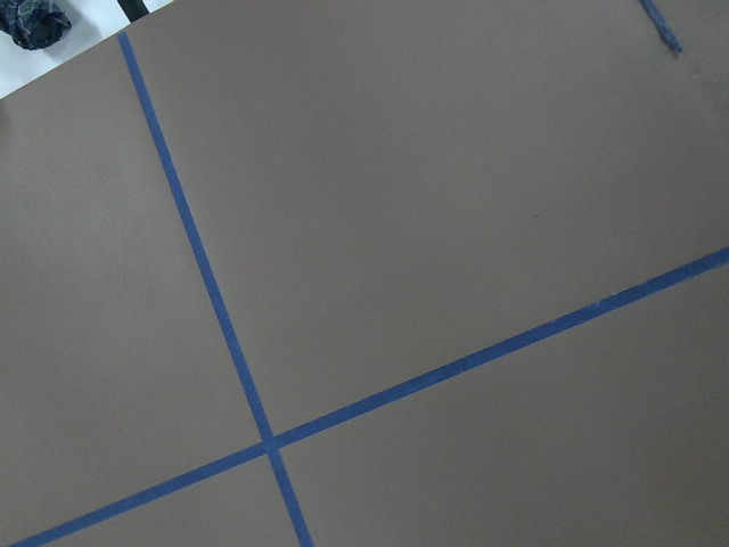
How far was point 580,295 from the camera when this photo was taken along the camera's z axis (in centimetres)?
38.2

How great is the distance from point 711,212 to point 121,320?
46.8 cm

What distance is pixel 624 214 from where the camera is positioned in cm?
38.3

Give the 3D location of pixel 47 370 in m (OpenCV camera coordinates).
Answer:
(-0.279, 0.083, 0.464)

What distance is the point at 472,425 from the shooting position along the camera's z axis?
0.39 m

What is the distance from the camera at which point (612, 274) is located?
379 mm

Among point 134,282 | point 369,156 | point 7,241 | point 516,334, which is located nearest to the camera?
point 516,334

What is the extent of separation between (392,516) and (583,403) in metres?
0.16

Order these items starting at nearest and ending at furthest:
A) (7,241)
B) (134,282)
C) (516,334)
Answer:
(516,334) < (134,282) < (7,241)

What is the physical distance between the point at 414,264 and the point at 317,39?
0.697ft

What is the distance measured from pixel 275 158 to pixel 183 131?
9.1 centimetres

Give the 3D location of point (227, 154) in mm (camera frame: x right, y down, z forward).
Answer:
(-118, -105, 454)

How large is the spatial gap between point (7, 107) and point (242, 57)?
9.58 inches

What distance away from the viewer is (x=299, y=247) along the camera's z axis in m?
0.43

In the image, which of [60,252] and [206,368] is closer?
[206,368]

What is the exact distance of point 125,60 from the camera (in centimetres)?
48.7

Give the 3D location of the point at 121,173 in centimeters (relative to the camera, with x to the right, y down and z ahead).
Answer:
(-21.7, -9.2, 47.2)

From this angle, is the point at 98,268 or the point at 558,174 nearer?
the point at 558,174

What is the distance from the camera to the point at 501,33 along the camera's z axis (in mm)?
419

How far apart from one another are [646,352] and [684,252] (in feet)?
0.25

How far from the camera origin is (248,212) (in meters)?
0.44

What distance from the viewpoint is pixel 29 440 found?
460 mm

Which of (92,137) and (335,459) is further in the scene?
(92,137)
